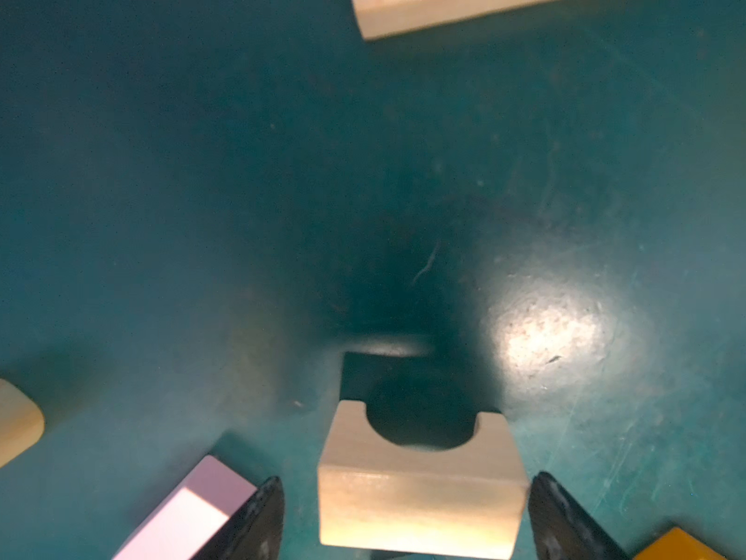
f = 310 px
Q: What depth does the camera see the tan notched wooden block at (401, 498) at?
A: 84 mm.
